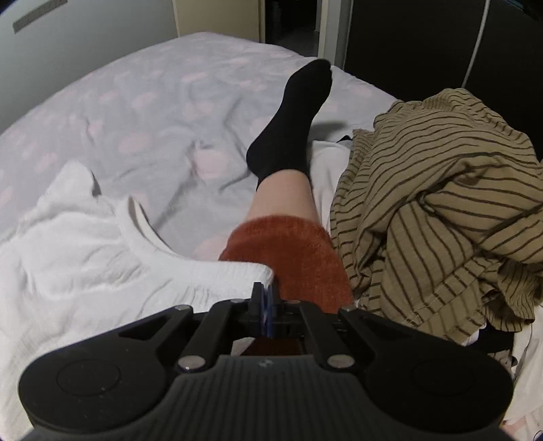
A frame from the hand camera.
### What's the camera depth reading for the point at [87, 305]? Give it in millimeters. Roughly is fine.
242

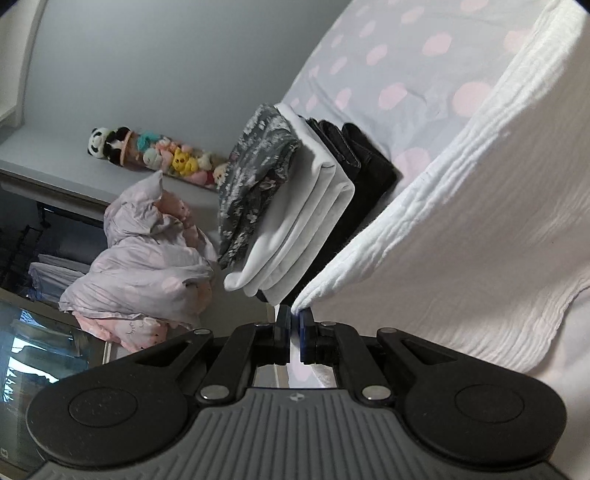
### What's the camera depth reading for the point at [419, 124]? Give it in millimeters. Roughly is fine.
370

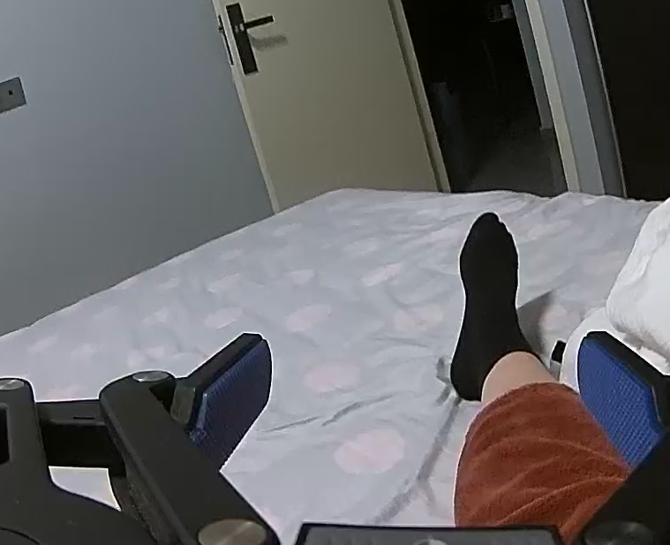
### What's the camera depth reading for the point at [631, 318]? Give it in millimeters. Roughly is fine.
478

